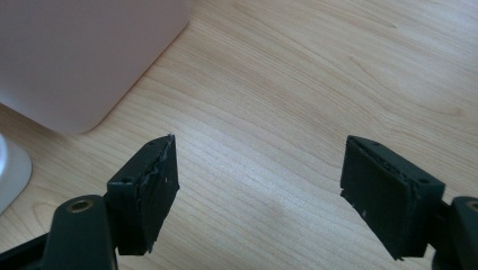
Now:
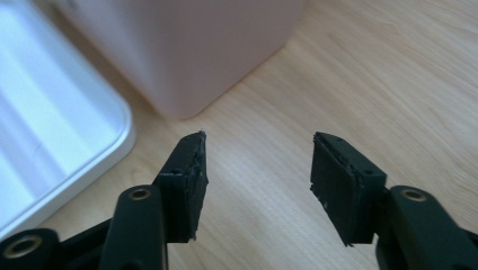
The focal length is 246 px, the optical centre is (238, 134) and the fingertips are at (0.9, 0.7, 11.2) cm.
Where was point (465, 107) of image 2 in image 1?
[383, 49]
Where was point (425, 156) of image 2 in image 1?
[352, 108]
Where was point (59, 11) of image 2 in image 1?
out of view
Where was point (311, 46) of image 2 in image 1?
[217, 21]
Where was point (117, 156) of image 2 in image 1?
[7, 194]
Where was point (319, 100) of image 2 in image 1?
[234, 76]
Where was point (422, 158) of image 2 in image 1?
[349, 110]
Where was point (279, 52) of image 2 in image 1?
[182, 34]
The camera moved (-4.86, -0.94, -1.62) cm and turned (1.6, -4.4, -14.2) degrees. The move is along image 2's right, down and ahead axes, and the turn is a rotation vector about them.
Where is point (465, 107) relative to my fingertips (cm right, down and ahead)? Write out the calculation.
In image 1: (383, 49)
Lens distortion: small
Corrected for the turn = (383, 49) rotated by (-1.6, 4.4, 14.2) degrees = (425, 94)
Shift in x = 425 - 465 = -40 px
Pixels from centre = 425 - 238 = 187 px
Depth = (focal length * move right - pixels from centre * move ahead) / shift = (246 * (-4.86) - 187 * (-1.62)) / (-40) = (-1195.56 - (-302.94)) / (-40) = -892.62 / (-40) = 22.3 cm
Right of the camera = (x - centre x) * depth / focal length = (465 - 238) * 22.3 / 246 = 20.6 cm
Down from the camera = (y - centre y) * depth / focal length = (107 - 134) * 22.3 / 246 = -2.4 cm
Offset = (right, down, depth) - fingertips = (20.6, -2.4, 22.3) - (0.9, 0.7, 11.2) = (19.7, -3.1, 11.1) cm
If I closed now, would that point be between the fingertips? no
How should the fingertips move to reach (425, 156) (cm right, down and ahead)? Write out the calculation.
In image 1: (352, 108)
Lens distortion: small
Corrected for the turn = (352, 108) rotated by (-1.6, 4.4, 14.2) degrees = (378, 146)
Shift in x = 378 - 425 = -47 px
Pixels from centre = 378 - 238 = 140 px
Depth = (focal length * move right - pixels from centre * move ahead) / shift = (246 * (-4.86) - 140 * (-1.62)) / (-47) = (-1195.56 - (-226.8)) / (-47) = -968.76 / (-47) = 20.6 cm
Right of the camera ~ 15.8 cm
Down from the camera ~ 1.9 cm
Offset = (right, down, depth) - fingertips = (15.8, 1.9, 20.6) - (0.9, 0.7, 11.2) = (14.9, 1.2, 9.4) cm
If I closed now, would that point be between the fingertips? no
